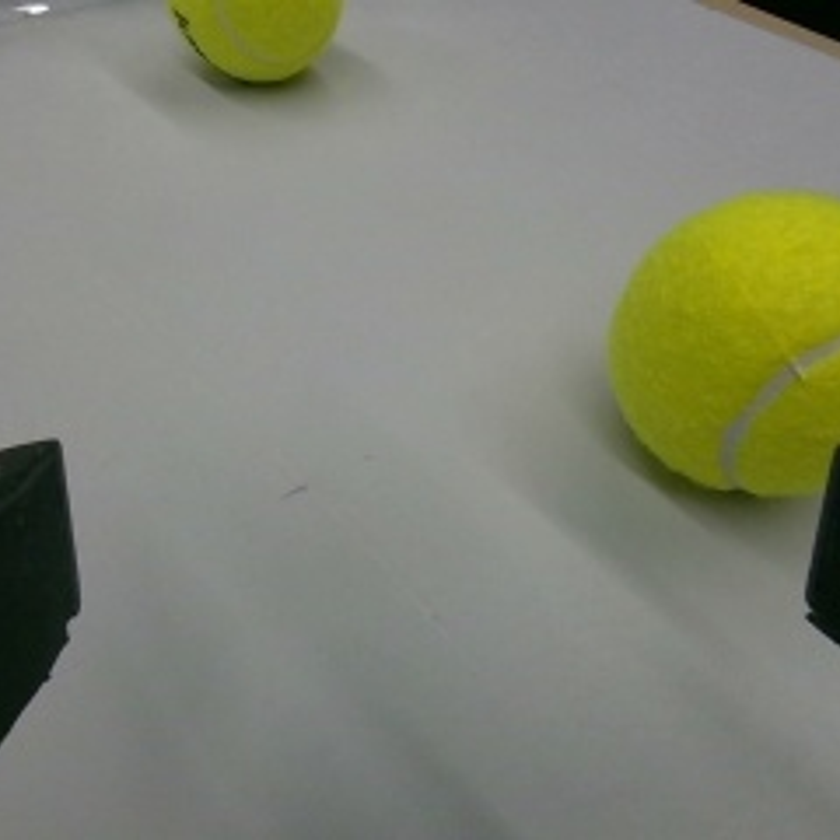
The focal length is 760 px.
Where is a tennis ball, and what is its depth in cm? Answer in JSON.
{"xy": [778, 327], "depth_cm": 13.9}
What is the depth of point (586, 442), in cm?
19.0
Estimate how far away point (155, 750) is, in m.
0.131
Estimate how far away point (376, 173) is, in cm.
26.4
